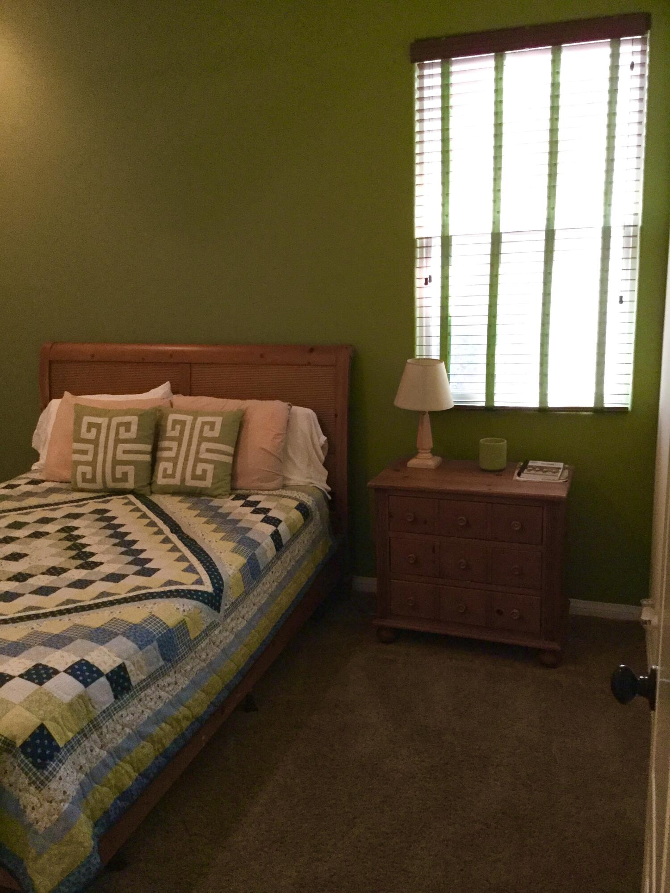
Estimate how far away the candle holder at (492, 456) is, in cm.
335.4
